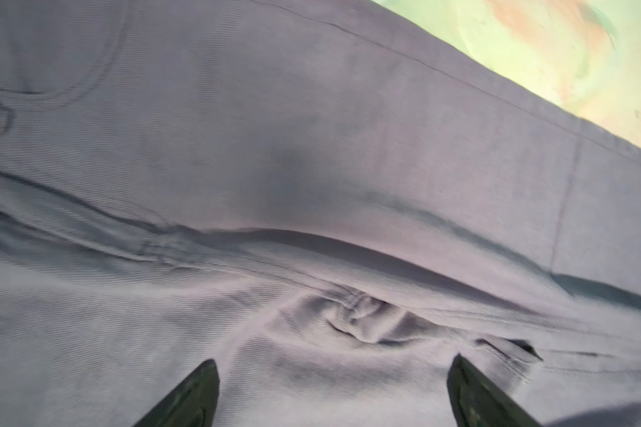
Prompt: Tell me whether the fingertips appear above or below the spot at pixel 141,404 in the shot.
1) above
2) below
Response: 1

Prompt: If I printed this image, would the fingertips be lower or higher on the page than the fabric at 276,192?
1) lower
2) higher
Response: 1

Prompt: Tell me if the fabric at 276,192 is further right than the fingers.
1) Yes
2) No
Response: 2

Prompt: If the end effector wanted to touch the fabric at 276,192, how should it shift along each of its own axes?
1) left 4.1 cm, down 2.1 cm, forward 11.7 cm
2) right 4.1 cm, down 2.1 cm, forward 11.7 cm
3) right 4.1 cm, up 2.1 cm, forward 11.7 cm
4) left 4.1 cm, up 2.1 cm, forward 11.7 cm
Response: 4

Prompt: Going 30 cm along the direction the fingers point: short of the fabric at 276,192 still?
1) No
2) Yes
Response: 1

